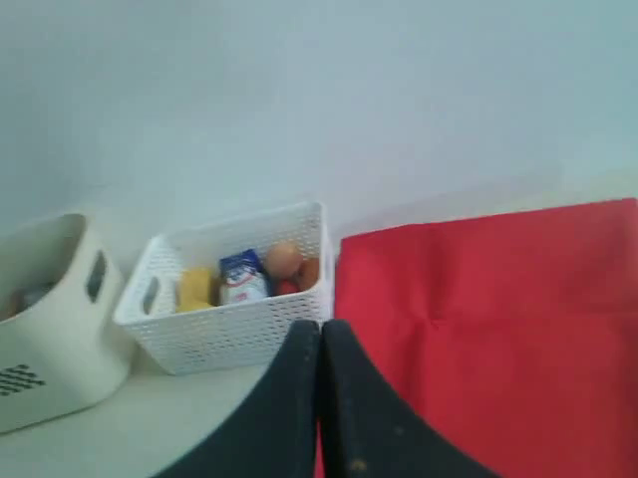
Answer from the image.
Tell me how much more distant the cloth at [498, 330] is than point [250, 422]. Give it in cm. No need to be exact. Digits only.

38

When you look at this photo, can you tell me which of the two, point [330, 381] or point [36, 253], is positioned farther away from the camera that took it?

point [36, 253]

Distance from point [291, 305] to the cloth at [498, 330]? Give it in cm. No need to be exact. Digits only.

19

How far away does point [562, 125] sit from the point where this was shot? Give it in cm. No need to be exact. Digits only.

54

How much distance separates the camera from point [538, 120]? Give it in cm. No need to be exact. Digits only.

54

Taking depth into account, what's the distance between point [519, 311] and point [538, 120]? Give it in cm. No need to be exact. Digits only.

22

